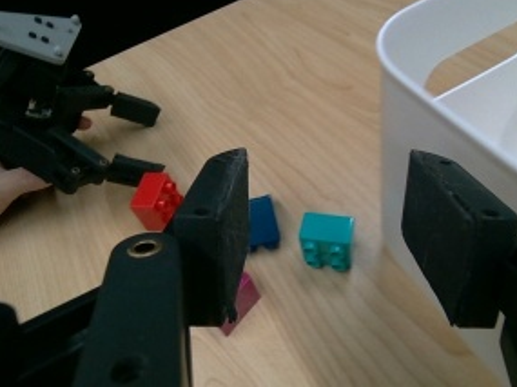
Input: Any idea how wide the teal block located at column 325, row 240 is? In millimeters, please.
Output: Around 30 millimetres.
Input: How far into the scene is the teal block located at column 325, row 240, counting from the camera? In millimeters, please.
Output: Around 234 millimetres.
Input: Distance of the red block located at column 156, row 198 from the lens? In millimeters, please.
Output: Around 276 millimetres.
